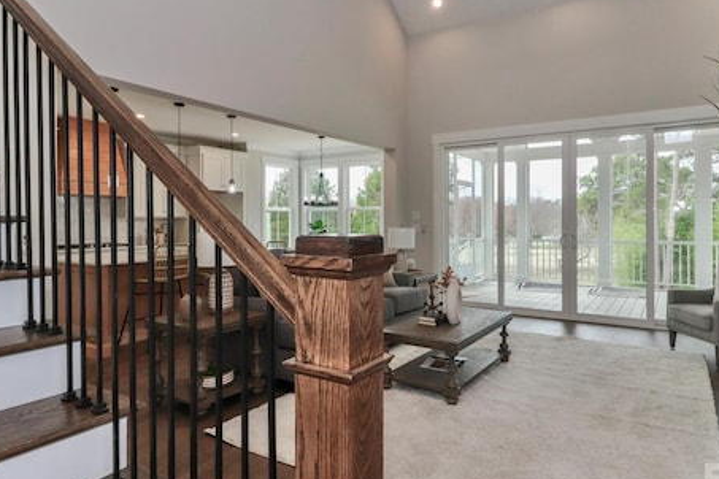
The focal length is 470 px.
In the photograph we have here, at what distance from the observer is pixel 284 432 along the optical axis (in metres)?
2.79

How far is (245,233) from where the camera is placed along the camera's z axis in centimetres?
94

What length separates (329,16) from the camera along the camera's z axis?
17.4 ft

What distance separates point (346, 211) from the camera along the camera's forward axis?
9569 mm

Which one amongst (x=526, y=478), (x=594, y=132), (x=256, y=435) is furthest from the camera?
(x=594, y=132)

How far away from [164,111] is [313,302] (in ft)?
18.5

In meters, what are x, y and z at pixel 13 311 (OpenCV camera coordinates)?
(-1.21, 0.25, 1.65)

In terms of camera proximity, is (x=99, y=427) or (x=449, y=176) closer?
(x=99, y=427)

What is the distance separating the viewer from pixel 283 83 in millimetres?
4630

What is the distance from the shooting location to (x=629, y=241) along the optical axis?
5658 mm

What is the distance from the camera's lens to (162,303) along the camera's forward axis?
4596 millimetres

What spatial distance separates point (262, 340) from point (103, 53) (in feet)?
7.71

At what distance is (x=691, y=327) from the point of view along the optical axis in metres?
4.10

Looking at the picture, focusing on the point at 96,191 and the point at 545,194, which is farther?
the point at 545,194

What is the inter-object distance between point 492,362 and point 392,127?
12.7ft

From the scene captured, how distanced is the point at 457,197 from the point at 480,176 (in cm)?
43

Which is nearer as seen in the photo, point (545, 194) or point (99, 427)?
point (99, 427)

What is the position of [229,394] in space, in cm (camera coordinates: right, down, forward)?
(-91, 107, 331)

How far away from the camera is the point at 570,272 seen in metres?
6.01

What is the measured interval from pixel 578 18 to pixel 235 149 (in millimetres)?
5634

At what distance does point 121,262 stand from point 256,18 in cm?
299

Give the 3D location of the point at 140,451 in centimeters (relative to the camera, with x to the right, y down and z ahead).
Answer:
(-118, 114, 259)

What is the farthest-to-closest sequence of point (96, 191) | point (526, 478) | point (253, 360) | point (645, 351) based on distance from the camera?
point (645, 351) → point (253, 360) → point (526, 478) → point (96, 191)
